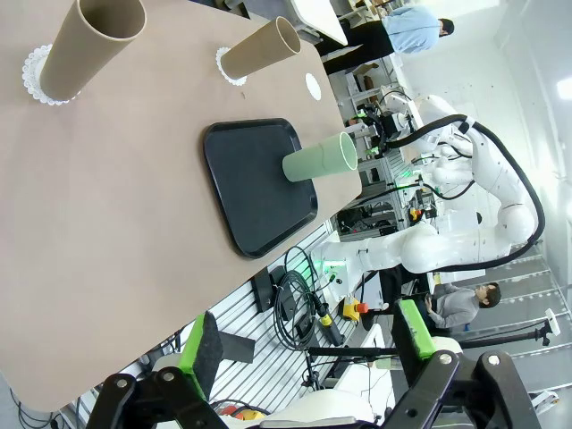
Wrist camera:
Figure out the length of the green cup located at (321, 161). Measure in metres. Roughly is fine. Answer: 0.17 m
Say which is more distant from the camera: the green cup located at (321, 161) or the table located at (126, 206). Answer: The green cup
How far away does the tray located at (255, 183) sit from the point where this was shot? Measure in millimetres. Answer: 655 mm
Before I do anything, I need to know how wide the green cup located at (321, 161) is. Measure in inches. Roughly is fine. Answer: 3 in
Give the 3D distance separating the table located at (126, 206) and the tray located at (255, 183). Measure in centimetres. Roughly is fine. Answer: 30 cm
